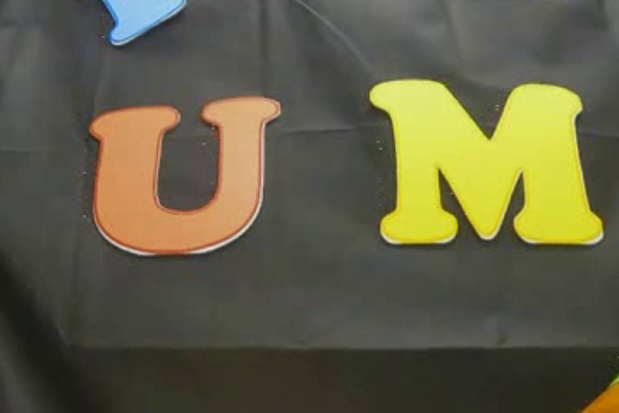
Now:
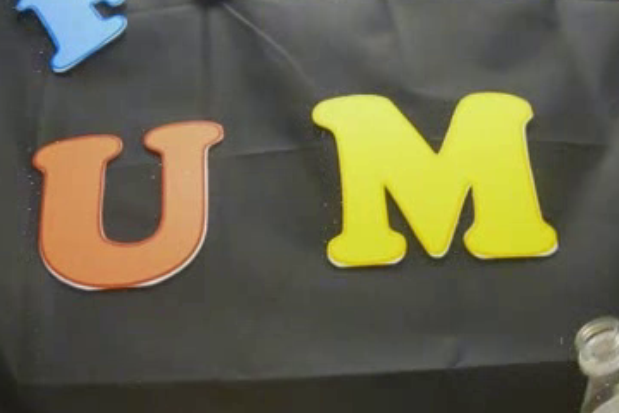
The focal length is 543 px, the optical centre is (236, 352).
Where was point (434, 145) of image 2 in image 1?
[486, 131]
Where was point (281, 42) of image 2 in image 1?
[338, 26]
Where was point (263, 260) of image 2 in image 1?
[317, 234]
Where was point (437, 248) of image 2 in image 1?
[487, 230]
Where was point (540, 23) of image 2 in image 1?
[590, 21]
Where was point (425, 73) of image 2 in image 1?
[479, 62]
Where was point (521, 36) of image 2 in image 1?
[572, 33]
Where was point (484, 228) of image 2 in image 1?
[533, 213]
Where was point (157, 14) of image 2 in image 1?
out of view
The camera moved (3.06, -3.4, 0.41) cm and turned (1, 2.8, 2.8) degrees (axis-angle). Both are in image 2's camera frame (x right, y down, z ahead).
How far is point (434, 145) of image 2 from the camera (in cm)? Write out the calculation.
In image 1: (486, 131)
Lens distortion: too large to triangulate
Estimated depth: about 69.1 cm
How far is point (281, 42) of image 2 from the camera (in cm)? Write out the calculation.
In image 1: (338, 26)
Lens distortion: too large to triangulate
Estimated depth: about 73.5 cm
